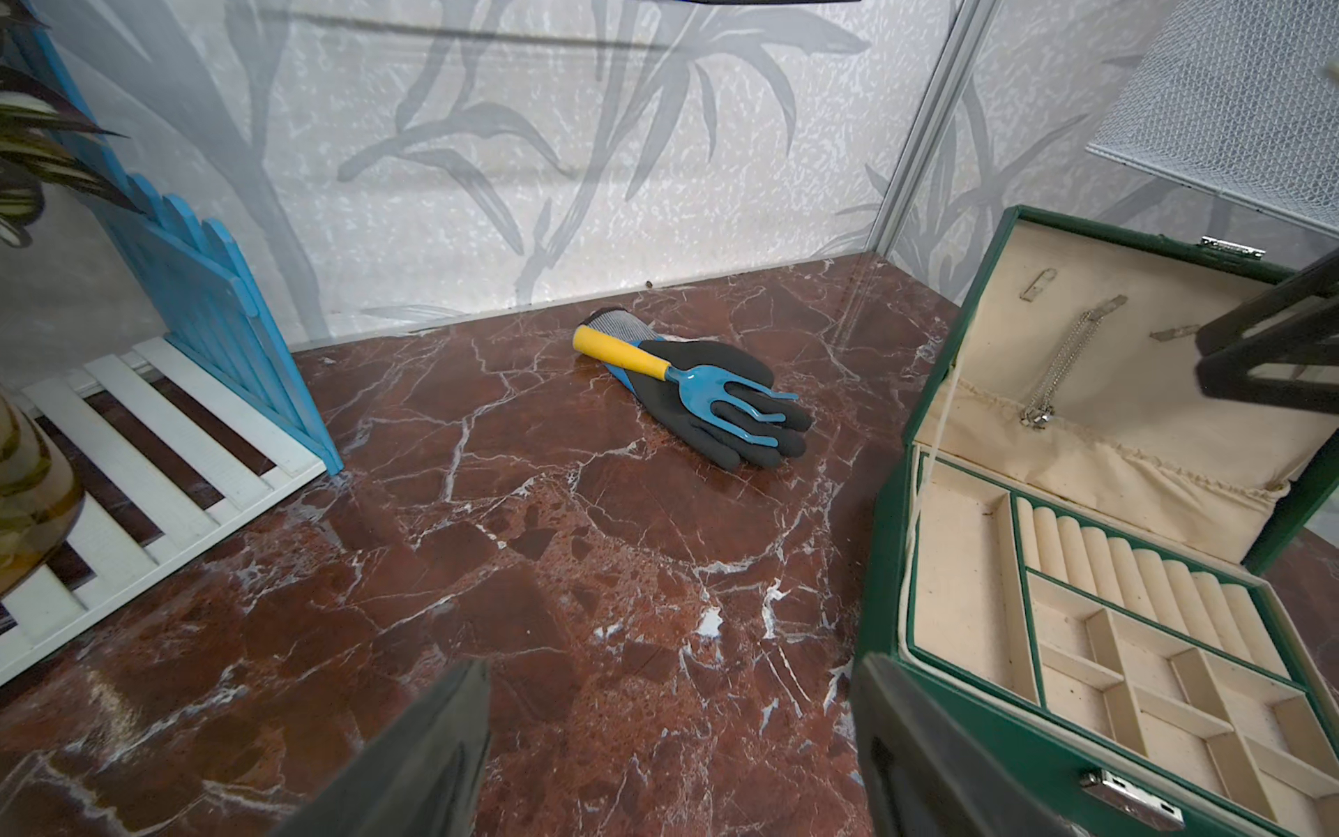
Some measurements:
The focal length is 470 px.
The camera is 11.4 inches above the counter.
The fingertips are 7.5 inches off the counter.
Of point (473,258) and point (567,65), point (567,65) is higher.
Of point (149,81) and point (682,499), point (149,81) is higher.
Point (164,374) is 0.7 inches above the counter.
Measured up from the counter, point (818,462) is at 0.0 inches.
